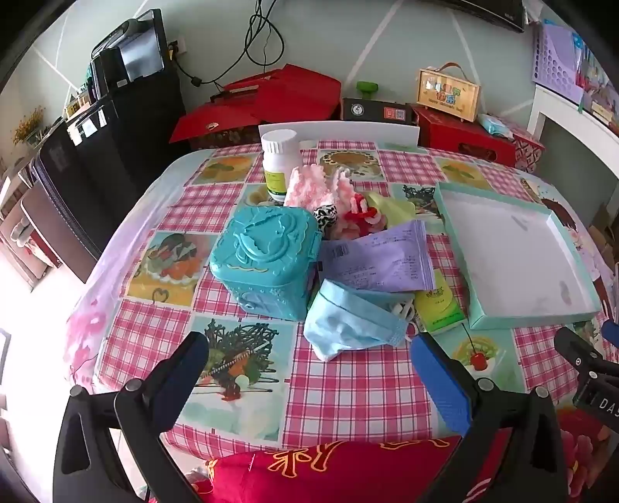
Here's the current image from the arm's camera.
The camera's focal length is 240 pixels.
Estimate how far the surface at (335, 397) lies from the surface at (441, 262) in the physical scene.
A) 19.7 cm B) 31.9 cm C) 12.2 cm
A
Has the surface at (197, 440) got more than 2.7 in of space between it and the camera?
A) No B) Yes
B
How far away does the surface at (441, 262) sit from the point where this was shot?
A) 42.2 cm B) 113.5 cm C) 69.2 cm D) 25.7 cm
D
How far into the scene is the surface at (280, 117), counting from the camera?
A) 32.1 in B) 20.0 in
B
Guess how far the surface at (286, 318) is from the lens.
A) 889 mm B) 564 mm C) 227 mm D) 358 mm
C
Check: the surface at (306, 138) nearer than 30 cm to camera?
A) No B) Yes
A
